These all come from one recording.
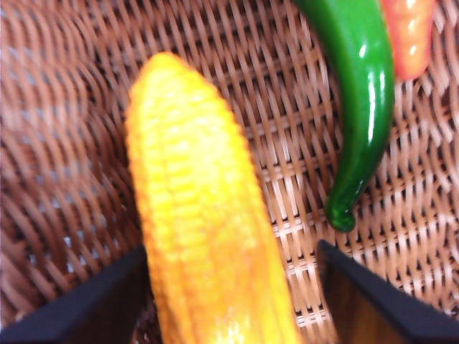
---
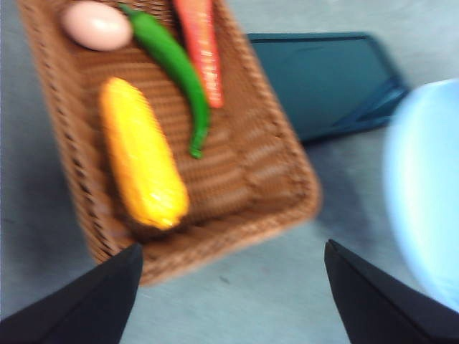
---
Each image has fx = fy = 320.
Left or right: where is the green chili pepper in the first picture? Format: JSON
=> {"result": "right"}
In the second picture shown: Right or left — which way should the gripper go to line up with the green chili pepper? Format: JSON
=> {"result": "left"}
